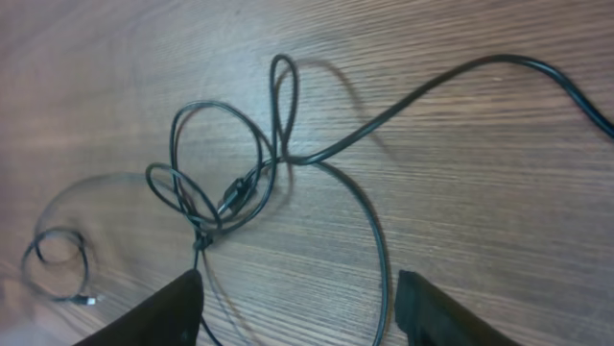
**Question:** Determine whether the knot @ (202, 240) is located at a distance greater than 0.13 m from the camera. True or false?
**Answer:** True.

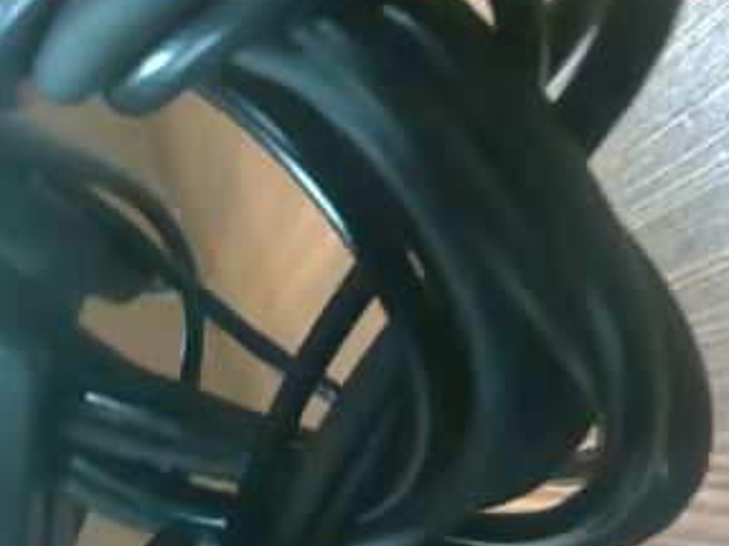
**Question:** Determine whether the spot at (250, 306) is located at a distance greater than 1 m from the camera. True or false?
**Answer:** False.

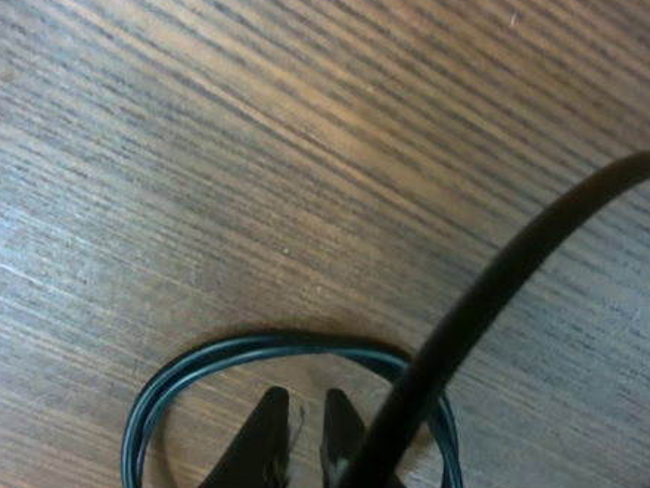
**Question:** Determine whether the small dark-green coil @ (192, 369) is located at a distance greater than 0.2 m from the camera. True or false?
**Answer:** False.

